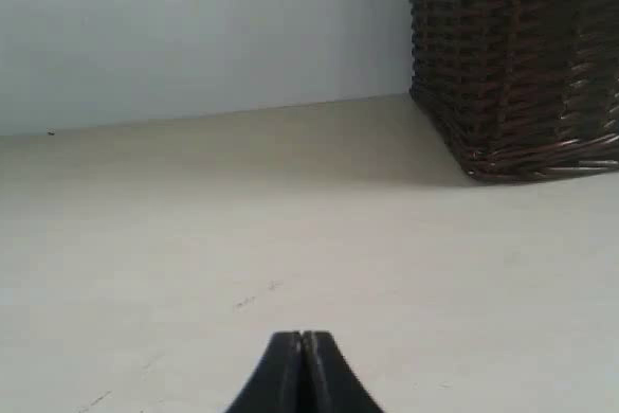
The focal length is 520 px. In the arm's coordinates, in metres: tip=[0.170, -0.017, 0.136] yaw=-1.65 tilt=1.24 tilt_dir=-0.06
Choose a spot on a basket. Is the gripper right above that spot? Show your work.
Basket: pixel (533, 86)
Going straight down, the gripper lands: below the picture
Error right in the picture ≈ 0.177 m
Error up in the picture ≈ 0.316 m
Picture right, in the arm's axes = (cos(yaw), sin(yaw)) = (cos(-1.65), sin(-1.65)) = (-0.079, -0.997)
Picture up, in the arm's axes = (-sin(yaw), cos(yaw)) = (0.997, -0.079)
Move = error right * picture right + error up * picture up = 0.177 * (-0.079, -0.997) + 0.316 * (0.997, -0.079) = (0.301, -0.201) m
Goal = tip + move = (0.170, -0.017) + (0.301, -0.201) = (0.471, -0.218) m
Length of the move = sqrt(0.301^2 + (-0.201)^2) = 0.362 m
Lined up (within 0.02 m)? 0.362 >= 0.02, so no
